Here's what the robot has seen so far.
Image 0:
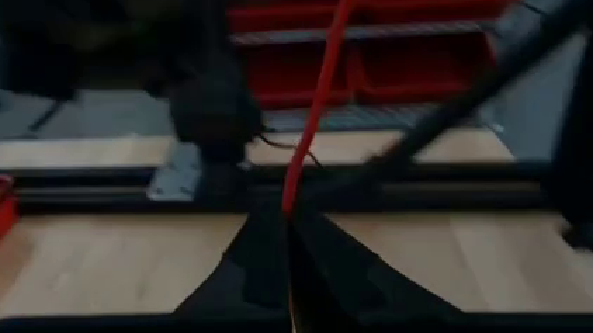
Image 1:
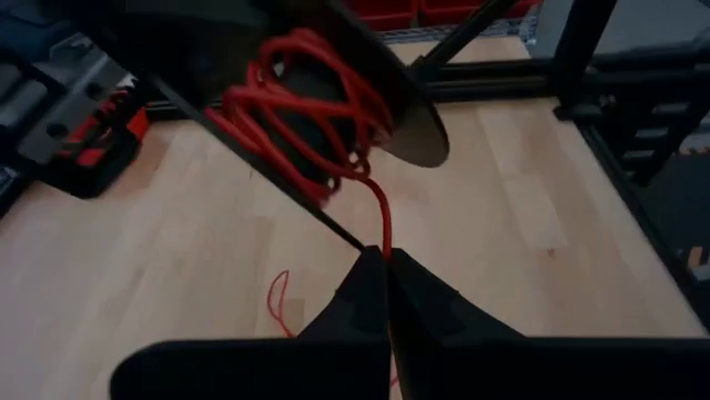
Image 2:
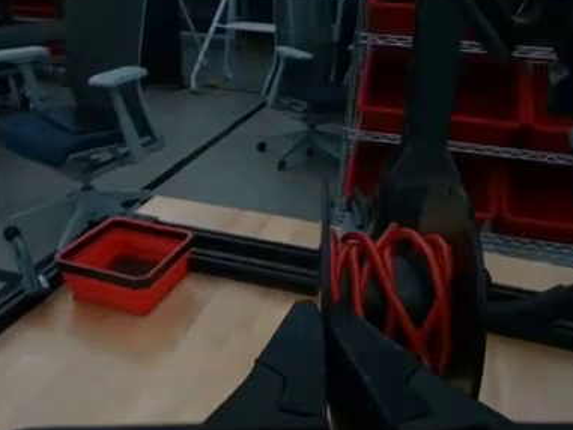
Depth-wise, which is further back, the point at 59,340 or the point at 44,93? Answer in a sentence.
The more distant is the point at 44,93.
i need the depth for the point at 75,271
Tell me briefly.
Somewhere near 495 mm.
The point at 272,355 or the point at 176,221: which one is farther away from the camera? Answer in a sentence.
The point at 176,221 is more distant.
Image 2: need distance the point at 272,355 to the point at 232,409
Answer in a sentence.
I'd say 17 mm.
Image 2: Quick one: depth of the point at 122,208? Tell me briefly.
Maybe 2257 mm.
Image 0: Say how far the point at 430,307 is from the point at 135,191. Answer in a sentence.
I'd say 498 mm.
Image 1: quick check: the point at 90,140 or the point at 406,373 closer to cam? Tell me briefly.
Closer: the point at 406,373
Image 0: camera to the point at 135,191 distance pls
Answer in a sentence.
The depth is 515 mm.
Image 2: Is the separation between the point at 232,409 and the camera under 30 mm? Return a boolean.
False
